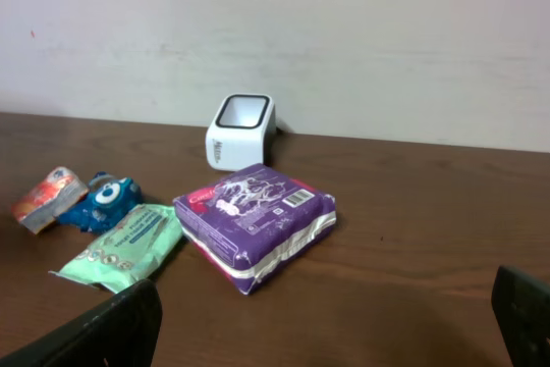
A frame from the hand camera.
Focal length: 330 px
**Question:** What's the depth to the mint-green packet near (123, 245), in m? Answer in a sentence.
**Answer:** The mint-green packet near (123, 245) appears at a camera distance of 0.319 m.

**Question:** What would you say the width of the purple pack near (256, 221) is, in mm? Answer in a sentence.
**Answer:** The estimated width of the purple pack near (256, 221) is 118 mm.

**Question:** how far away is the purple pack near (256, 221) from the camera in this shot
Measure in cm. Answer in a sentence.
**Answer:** The purple pack near (256, 221) appears at a camera distance of 30.5 cm.

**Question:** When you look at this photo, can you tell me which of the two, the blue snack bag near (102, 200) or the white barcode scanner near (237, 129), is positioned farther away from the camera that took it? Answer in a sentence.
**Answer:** Of the blue snack bag near (102, 200) and the white barcode scanner near (237, 129), the one with the larger depth is the white barcode scanner.

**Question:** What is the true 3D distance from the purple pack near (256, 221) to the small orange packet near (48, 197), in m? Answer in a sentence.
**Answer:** The 3D distance between the purple pack near (256, 221) and the small orange packet near (48, 197) comes to 0.260 m.

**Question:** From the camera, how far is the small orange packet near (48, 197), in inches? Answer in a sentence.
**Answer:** The distance from the camera to the small orange packet near (48, 197) is 14.7 in.

